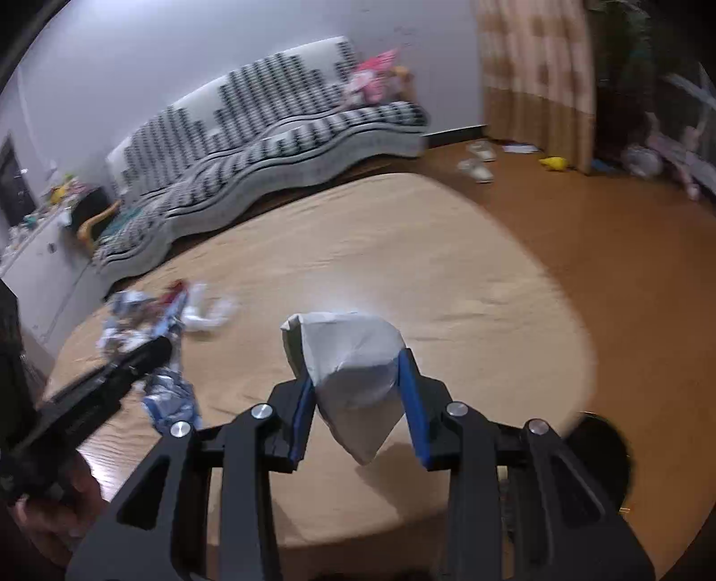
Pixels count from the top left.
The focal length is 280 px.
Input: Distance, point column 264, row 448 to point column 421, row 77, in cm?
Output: 206.5 centimetres
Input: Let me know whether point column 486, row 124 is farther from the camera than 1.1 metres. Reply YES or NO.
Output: YES
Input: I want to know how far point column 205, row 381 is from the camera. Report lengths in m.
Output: 0.270 metres
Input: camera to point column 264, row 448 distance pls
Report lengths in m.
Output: 0.066 metres
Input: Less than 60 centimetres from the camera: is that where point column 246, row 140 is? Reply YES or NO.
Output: NO
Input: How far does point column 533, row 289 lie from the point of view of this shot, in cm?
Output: 24.6 centimetres
